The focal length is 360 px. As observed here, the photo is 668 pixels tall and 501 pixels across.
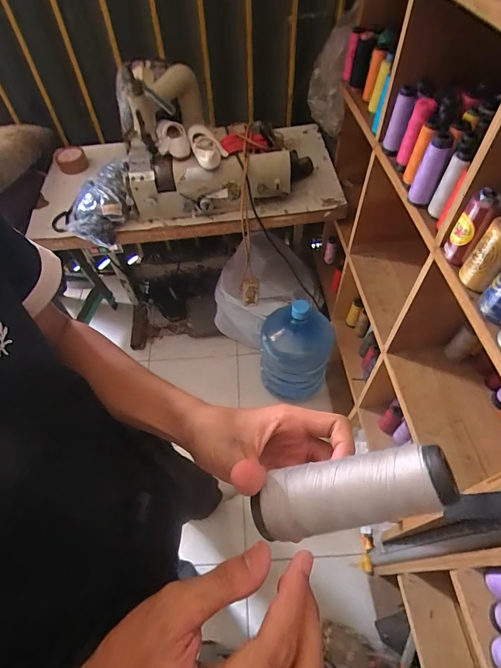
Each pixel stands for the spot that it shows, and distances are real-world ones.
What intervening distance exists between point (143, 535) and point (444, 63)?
0.869 meters

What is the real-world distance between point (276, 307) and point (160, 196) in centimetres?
58.8

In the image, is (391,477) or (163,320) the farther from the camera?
(163,320)

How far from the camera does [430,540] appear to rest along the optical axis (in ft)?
2.911

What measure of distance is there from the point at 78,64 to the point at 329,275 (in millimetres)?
1110

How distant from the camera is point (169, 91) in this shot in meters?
1.034

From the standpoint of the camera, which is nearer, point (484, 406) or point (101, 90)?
point (484, 406)

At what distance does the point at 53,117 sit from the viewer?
1260mm

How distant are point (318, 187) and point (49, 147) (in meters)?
0.912

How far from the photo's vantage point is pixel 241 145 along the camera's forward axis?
3.315ft

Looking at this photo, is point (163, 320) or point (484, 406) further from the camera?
point (163, 320)

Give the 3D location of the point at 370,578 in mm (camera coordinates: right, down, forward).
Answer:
(372, 757, 1118)

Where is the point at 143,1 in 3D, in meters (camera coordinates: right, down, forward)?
(-0.296, -0.922, 1.002)

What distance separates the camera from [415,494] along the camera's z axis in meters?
0.184

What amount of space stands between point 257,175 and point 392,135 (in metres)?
0.402

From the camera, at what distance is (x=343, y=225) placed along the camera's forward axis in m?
1.078

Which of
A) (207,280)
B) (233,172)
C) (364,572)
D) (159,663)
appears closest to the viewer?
(159,663)

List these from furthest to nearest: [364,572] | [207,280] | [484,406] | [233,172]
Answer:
[207,280], [364,572], [233,172], [484,406]

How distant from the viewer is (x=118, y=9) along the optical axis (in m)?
1.033

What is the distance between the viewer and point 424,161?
60.9cm

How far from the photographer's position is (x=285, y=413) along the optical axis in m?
0.271

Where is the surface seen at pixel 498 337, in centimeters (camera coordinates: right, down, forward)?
(33.2, 0.5, 48.5)

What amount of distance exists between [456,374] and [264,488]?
0.744 meters
